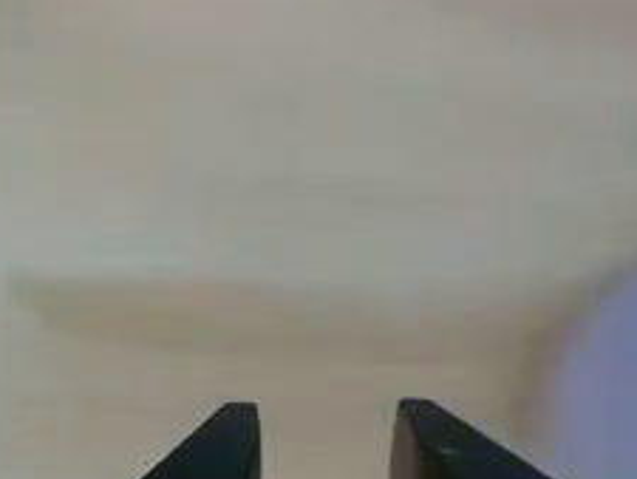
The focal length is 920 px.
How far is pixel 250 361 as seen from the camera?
0.710 ft

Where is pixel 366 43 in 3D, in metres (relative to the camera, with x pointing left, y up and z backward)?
(-0.011, 0.045, -0.218)

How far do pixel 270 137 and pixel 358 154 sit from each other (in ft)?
0.07

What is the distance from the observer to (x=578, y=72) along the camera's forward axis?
8.78 inches

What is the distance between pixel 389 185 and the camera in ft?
0.72

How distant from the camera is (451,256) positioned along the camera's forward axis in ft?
0.72

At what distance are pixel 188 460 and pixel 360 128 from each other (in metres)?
0.14

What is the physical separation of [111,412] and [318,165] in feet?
0.25

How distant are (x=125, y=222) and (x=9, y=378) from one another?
1.81 inches

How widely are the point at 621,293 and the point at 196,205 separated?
4.07 inches

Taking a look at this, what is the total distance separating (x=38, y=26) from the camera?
0.691 ft

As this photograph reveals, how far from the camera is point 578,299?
8.81 inches

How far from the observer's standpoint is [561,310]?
223mm

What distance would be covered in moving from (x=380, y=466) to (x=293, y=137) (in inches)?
3.19

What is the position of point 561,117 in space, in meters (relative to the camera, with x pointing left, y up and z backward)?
(-0.057, 0.028, -0.223)

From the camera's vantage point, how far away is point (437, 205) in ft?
0.72

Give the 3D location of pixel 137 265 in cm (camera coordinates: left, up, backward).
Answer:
(4.3, -0.6, -21.3)

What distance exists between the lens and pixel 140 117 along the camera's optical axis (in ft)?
0.70
